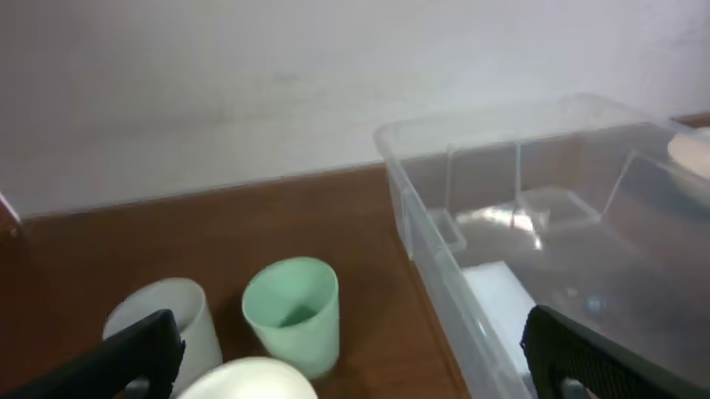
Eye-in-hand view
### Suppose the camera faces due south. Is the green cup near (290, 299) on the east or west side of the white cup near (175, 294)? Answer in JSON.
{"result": "west"}

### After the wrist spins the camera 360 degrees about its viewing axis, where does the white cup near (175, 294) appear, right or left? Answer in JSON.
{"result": "left"}

